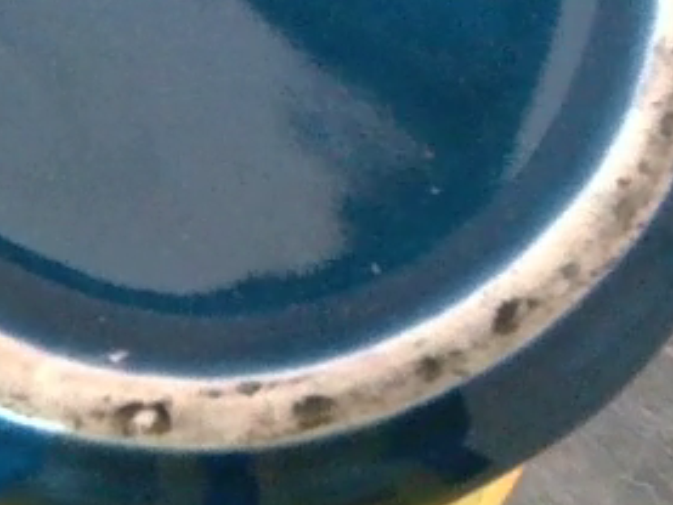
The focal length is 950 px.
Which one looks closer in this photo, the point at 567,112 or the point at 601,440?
the point at 567,112

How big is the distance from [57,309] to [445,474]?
1.07 inches

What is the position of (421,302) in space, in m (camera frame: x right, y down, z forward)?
(0.005, 0.003, 0.062)

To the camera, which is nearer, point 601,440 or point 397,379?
point 397,379

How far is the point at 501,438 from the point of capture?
6.3 centimetres

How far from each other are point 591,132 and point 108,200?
1.28 inches

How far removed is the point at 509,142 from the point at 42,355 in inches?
1.34

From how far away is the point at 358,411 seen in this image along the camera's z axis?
0.060m

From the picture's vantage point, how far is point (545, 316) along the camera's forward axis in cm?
6.2

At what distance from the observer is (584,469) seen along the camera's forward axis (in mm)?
177

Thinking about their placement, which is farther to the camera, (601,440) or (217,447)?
(601,440)

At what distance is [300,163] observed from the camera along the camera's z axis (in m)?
0.065

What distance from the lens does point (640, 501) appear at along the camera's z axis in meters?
0.177

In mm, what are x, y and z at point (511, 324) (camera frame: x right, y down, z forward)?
(11, 4, 62)

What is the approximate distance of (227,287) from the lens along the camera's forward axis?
0.062 metres

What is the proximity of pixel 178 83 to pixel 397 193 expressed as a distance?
0.017 m

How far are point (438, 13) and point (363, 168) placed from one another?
0.013 metres

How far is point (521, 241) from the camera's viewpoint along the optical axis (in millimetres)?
63

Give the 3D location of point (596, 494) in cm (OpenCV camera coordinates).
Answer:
(4.5, 4.3, 17.6)

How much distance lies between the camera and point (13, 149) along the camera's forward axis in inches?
2.45
